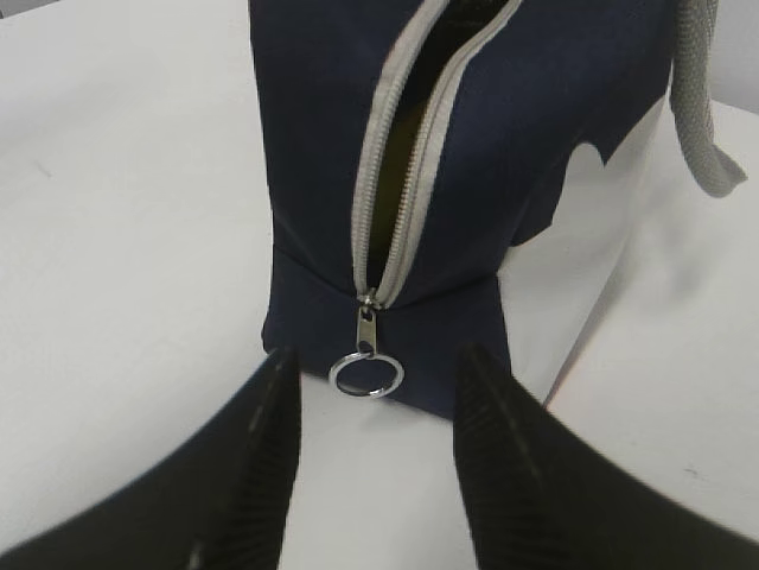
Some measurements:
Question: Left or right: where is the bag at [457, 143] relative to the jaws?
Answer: Right

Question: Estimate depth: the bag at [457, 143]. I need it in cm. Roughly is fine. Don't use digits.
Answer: Seventeen centimetres

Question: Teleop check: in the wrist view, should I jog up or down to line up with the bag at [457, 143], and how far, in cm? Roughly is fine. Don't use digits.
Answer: Up: three centimetres

